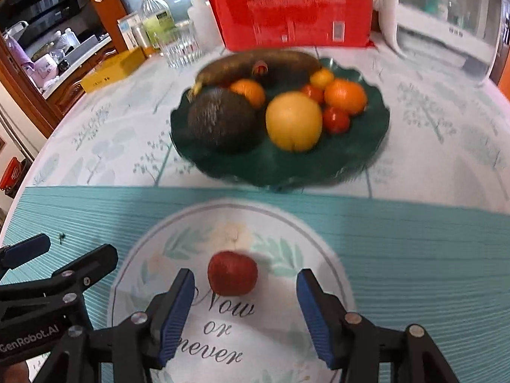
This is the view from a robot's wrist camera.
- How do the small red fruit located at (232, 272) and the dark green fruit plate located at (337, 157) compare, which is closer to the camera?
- the small red fruit
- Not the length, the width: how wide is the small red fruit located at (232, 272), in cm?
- around 3.3 cm
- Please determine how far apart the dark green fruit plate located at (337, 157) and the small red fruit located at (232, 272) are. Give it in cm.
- around 12.9 cm
